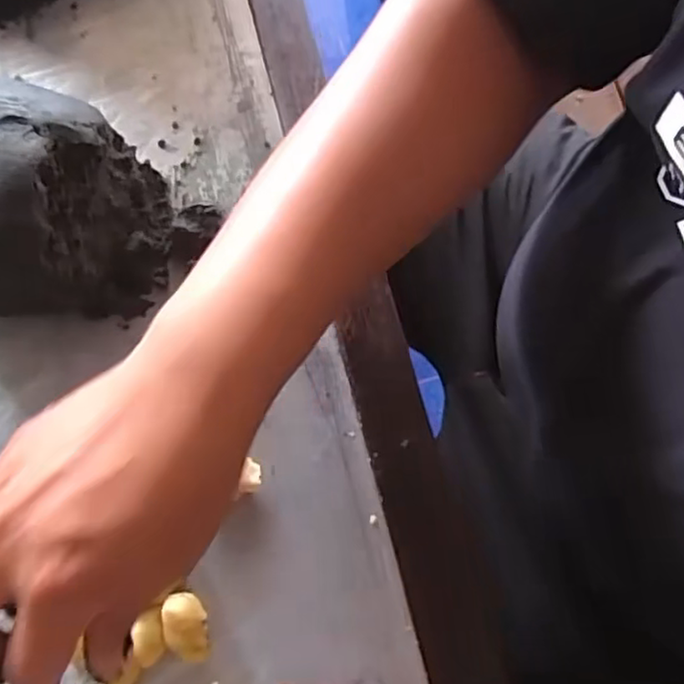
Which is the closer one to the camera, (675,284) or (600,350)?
(675,284)

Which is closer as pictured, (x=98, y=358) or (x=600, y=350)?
(x=600, y=350)

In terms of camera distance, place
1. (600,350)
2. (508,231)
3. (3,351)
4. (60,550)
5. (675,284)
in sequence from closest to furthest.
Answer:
1. (60,550)
2. (675,284)
3. (600,350)
4. (3,351)
5. (508,231)

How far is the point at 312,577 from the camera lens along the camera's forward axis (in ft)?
1.137

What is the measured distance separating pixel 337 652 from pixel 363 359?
143 millimetres

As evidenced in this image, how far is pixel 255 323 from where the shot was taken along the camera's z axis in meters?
0.263

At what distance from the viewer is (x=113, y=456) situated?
0.250 metres

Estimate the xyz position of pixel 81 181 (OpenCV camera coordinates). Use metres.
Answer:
(-0.139, -0.087, 0.344)

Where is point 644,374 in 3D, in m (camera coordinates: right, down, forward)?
(0.130, 0.012, 0.296)

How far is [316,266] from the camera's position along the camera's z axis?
0.908 ft

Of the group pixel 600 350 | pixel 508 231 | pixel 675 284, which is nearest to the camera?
pixel 675 284

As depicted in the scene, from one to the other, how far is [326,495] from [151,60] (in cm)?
31.2

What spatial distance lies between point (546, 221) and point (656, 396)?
0.149 meters

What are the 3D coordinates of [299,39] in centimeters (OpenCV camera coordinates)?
(-2.9, -20.3, 42.6)

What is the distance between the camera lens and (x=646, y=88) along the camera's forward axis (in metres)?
0.260

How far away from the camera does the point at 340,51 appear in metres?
1.365

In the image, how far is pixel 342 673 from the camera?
13.20 inches

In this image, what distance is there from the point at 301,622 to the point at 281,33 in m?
0.357

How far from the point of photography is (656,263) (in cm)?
29.0

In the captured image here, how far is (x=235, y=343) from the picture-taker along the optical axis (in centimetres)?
26.0

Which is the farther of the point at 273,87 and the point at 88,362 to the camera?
the point at 273,87

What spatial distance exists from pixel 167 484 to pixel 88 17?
1.216ft

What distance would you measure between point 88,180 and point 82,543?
199 mm
